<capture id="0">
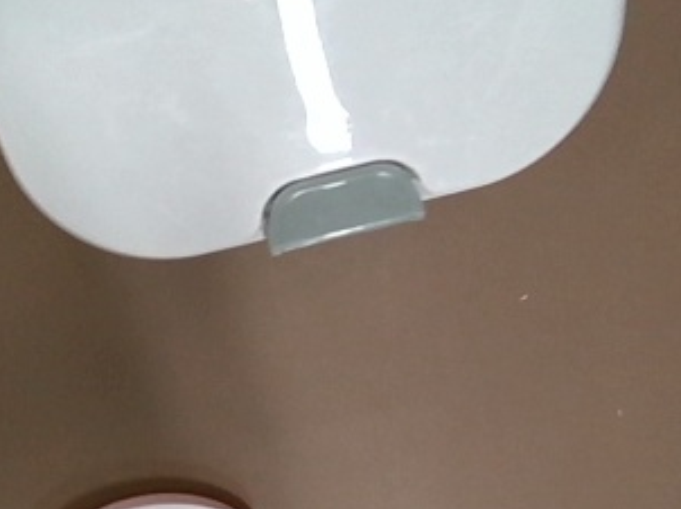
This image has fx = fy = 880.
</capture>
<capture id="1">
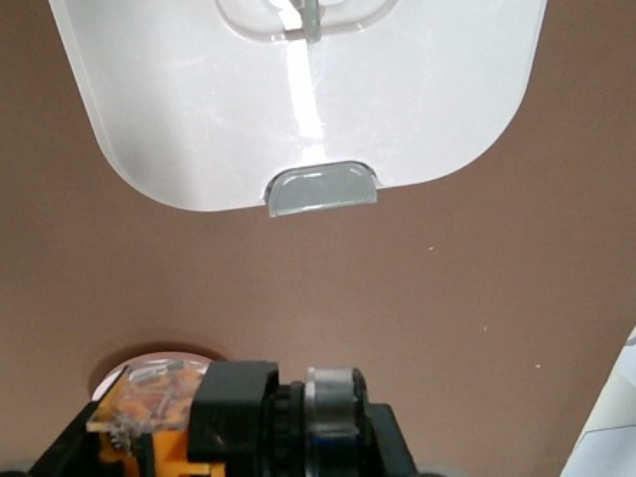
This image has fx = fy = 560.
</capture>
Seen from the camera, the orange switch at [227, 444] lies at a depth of twelve centimetres.
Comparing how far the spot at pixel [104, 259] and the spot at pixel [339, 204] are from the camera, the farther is the spot at pixel [104, 259].
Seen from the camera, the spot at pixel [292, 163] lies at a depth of thirty-one centimetres.
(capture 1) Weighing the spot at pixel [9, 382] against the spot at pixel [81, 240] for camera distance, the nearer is the spot at pixel [81, 240].
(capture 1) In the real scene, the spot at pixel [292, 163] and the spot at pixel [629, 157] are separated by forty centimetres, point to point.
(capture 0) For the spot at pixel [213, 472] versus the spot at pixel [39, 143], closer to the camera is the spot at pixel [39, 143].
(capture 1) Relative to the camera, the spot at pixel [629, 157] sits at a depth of fifty-six centimetres.
